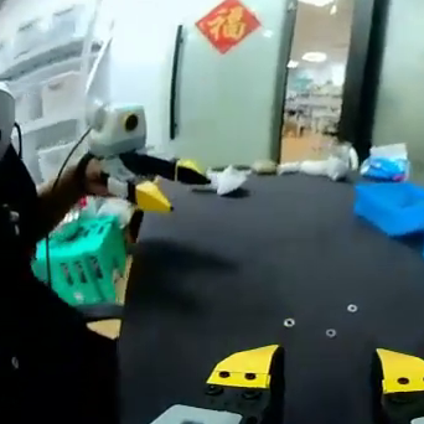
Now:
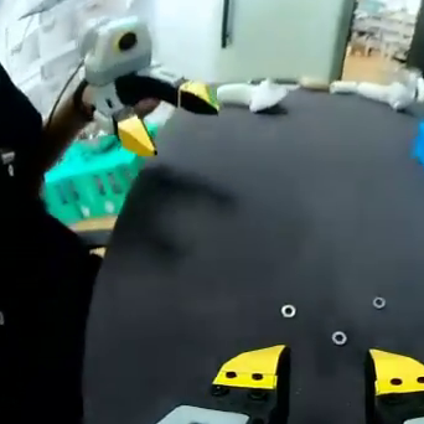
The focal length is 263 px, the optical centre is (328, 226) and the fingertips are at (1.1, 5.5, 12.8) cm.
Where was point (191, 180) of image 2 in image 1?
[189, 248]
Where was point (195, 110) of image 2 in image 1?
[191, 182]
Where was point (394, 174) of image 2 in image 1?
[343, 227]
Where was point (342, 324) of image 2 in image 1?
[329, 325]
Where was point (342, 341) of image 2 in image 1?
[332, 335]
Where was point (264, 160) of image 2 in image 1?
[241, 230]
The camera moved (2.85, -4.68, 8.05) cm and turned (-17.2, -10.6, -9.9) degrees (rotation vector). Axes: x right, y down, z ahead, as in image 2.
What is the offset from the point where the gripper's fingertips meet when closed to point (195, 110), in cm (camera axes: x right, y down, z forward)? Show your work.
Match in image 1: (191, 182)
Lens distortion: too large to triangulate
Estimated depth ~ 22.1 cm
Right of the camera ~ -13.4 cm
Down from the camera ~ -11.6 cm
From the fingertips = (right, down, depth) - fingertips = (-13.4, -11.6, 22.1) - (1.1, 5.5, 12.8) = (-14.5, -17.1, 9.3) cm
Between the fingers? no
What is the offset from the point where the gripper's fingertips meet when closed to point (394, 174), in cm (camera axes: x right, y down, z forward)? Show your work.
Match in image 1: (343, 227)
Lens distortion: too large to triangulate
Estimated depth ~ 33.0 cm
Right of the camera ~ 8.6 cm
Down from the camera ~ -6.8 cm
From the fingertips = (right, down, depth) - fingertips = (8.6, -6.8, 33.0) - (1.1, 5.5, 12.8) = (7.5, -12.3, 20.2) cm
Between the fingers? no
